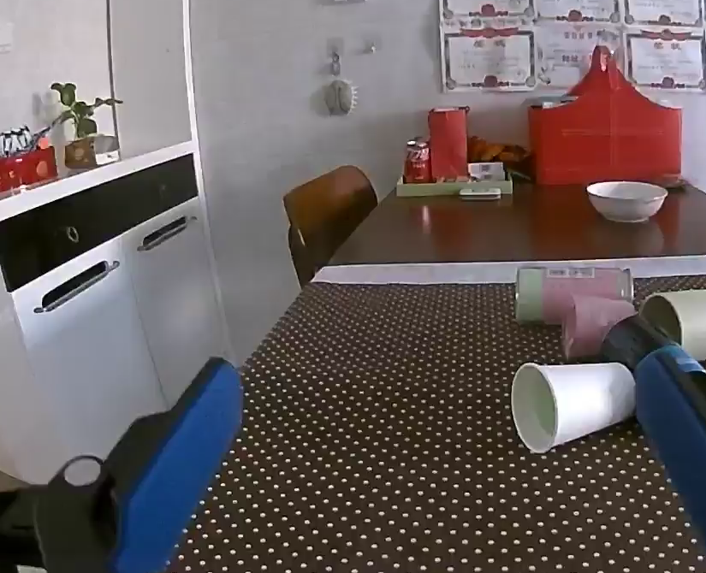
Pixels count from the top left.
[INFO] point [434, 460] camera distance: 0.411 metres
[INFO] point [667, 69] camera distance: 1.269 metres
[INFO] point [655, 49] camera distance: 1.254 metres
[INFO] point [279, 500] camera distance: 0.383 metres
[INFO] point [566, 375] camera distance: 0.386 metres
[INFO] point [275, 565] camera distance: 0.322 metres
